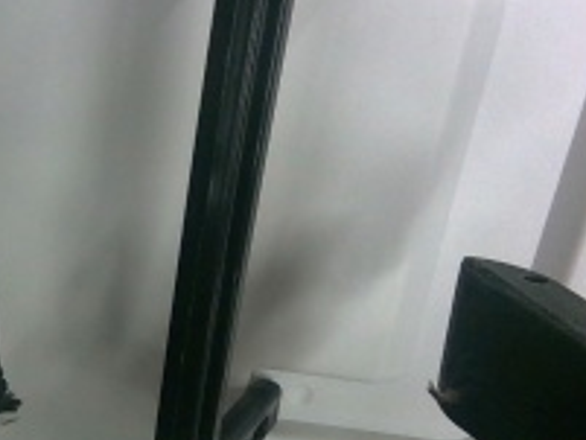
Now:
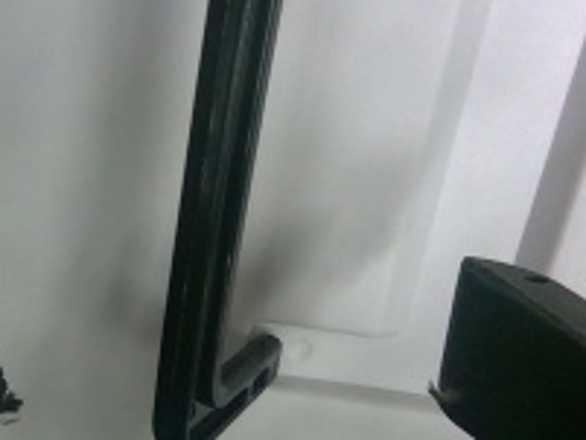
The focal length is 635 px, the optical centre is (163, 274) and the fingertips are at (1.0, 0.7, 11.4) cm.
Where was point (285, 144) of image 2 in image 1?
[292, 155]
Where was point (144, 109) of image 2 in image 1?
[141, 143]
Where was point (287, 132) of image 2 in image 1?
[294, 146]
